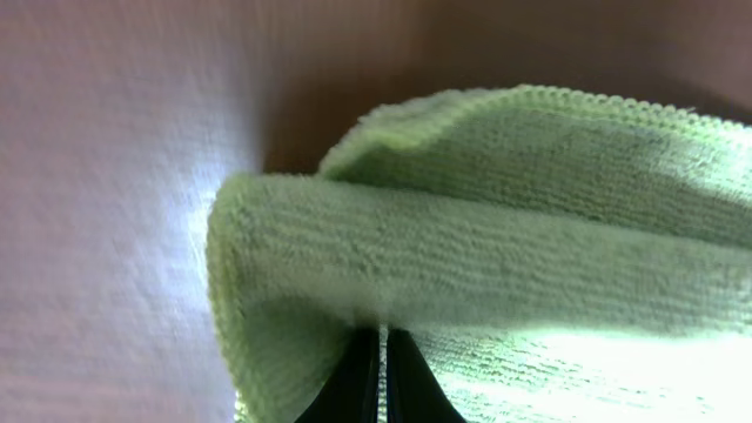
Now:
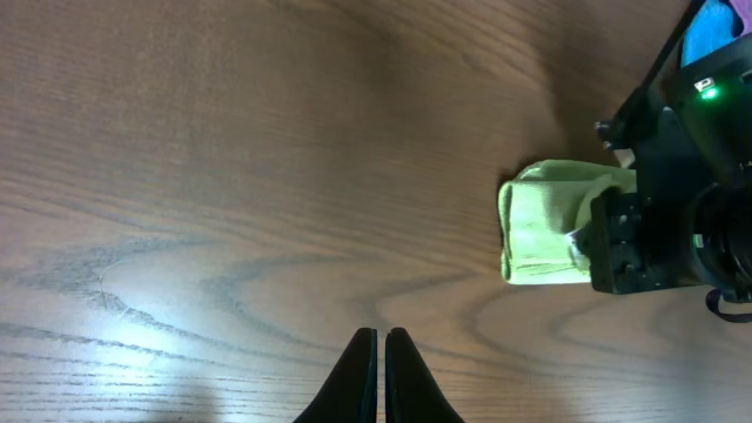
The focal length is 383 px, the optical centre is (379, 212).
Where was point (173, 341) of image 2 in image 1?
out of view
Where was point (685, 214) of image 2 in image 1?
moved
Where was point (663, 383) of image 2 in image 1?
out of view
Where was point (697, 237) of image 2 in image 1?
moved
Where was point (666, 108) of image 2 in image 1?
out of view
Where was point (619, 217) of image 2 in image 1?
moved
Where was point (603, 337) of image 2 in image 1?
out of view
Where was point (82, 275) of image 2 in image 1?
out of view
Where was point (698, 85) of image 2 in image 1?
moved
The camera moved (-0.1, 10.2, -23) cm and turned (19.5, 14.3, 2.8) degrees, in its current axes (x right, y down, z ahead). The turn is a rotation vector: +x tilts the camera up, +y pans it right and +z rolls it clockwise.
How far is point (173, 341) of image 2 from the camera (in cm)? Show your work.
In image 1: out of view, so can't triangulate
Depth ≈ 26.5 cm
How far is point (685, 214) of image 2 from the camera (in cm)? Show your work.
In image 1: it moved, so can't triangulate
Depth ≈ 21.1 cm
